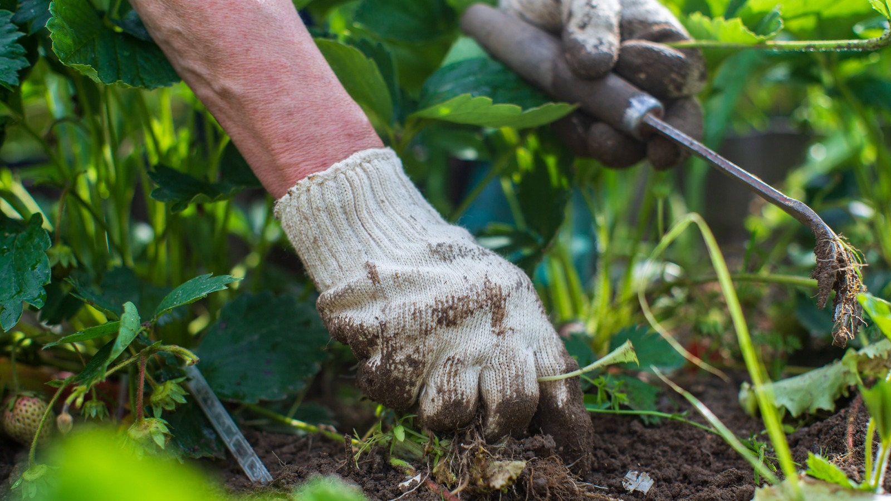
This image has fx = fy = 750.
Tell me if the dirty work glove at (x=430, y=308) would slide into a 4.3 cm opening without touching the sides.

No.

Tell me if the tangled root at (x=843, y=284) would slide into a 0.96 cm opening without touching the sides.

No.

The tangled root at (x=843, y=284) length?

5.2 cm.

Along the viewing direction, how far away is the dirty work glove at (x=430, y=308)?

37.3 cm.

